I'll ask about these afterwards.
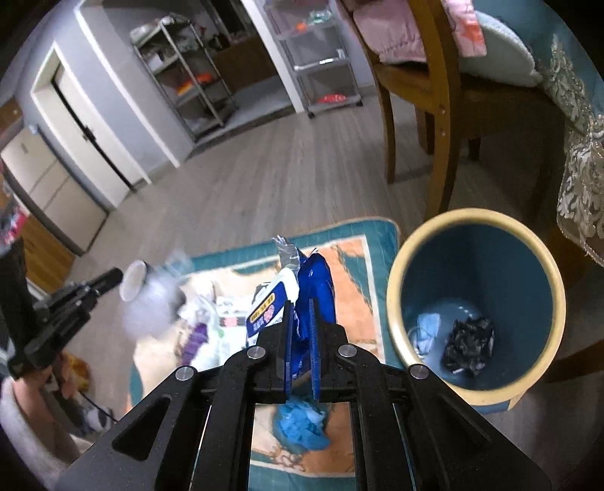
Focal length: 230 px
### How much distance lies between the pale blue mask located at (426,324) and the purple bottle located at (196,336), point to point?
43.5cm

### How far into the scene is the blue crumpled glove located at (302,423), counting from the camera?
20.3cm

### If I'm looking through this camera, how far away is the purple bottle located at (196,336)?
31.5cm

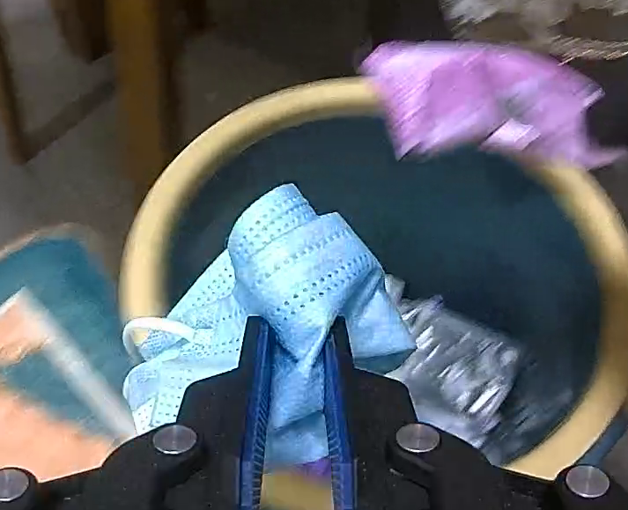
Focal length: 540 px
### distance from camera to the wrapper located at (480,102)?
18.2cm

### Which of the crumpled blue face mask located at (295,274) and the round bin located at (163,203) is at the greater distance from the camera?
the round bin

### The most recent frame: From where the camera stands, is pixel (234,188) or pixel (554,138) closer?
pixel (554,138)

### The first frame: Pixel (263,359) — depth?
7.4cm

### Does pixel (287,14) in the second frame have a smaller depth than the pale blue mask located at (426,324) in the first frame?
no

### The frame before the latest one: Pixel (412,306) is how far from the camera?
41.9cm

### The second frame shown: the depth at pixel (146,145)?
41.7cm

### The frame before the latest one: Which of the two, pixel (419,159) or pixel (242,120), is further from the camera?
pixel (242,120)

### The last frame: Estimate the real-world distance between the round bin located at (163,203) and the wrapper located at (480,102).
16.6cm

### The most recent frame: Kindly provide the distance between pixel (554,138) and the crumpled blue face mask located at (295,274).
12.9cm

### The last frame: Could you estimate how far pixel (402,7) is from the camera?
59.0cm

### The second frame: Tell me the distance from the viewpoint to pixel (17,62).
79.7cm

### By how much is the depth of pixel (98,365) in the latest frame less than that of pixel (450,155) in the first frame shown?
5.0cm

